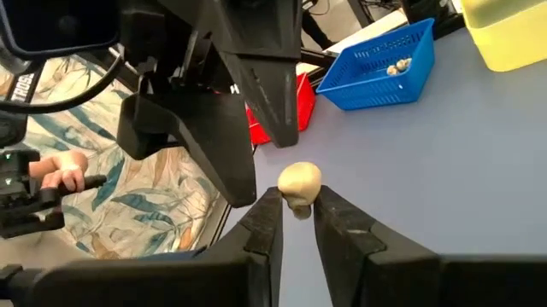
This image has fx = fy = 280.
**Question:** The spot at pixel (34, 119) — depth in cm? A rough figure will do. Format: JSON
**Answer:** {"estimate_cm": 154}

**Question:** How far away does the spot at pixel (465, 41) sit from the point where this was shot in cm? A rough figure will do. Format: JSON
**Answer:** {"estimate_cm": 38}

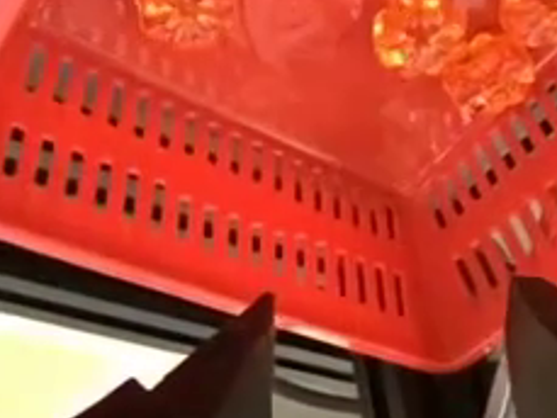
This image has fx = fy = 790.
**Question:** The spot at pixel (42, 52) — depth in cm? A rough figure will do. Format: JSON
**Answer:** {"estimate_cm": 19}

**Question:** How far away does the spot at pixel (536, 390) sit from the point where this was shot in cm? A rough figure will do. Format: JSON
**Answer:** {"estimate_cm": 9}

